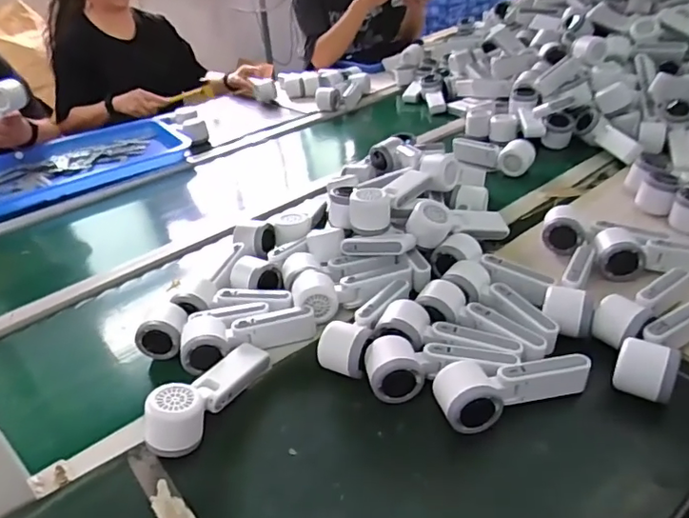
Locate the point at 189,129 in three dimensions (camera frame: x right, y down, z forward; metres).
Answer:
(-0.382, -0.321, 1.357)

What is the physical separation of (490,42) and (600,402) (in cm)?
113.5

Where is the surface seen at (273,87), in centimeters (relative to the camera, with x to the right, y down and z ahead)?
(-20.5, -49.7, 158.9)

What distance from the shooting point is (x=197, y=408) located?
22.43 inches

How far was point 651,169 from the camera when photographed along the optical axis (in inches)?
34.74

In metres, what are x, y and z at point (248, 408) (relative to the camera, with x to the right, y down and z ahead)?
(-0.108, 0.169, 0.622)

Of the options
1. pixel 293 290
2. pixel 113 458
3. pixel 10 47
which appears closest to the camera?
pixel 113 458

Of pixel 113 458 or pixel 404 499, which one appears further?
pixel 113 458

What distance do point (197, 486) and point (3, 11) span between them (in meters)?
2.60

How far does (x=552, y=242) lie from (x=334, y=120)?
0.78 metres

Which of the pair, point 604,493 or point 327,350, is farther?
point 327,350

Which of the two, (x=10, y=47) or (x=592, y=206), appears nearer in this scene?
(x=592, y=206)

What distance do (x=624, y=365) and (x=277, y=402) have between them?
0.38 meters

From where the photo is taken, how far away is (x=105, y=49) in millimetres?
1710

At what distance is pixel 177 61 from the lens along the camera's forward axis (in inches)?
71.22

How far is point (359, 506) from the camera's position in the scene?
51.5cm

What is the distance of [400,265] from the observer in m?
0.80

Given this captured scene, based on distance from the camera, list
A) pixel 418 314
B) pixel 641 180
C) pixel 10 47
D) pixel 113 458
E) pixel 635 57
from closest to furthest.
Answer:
pixel 113 458
pixel 418 314
pixel 641 180
pixel 635 57
pixel 10 47

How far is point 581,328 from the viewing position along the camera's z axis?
0.65m

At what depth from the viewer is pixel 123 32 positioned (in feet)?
5.57

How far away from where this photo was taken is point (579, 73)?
3.769 ft

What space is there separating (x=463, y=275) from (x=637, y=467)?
291 mm

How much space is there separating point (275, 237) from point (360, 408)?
35.9 centimetres
